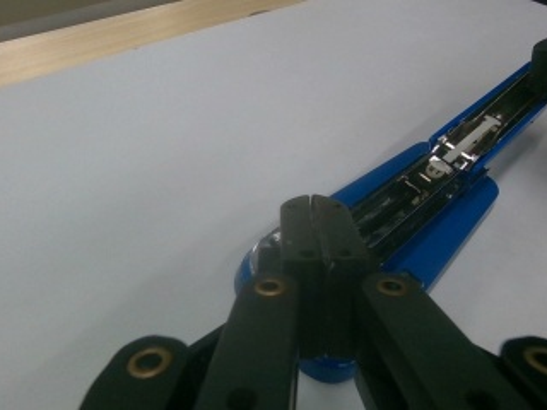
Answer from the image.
Q1. Find the blue stapler. Give the pixel, then the depth in mm. If it isn't there, say 'N/A'.
A1. column 426, row 216, 144 millimeters

Q2. What's the camera's distance to point column 219, row 156? (Unit: mm)
A2. 190 millimeters

Q3. What is the depth value of point column 453, row 315? (Unit: mm)
A3. 144 millimeters

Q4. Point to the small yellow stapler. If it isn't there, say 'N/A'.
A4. N/A

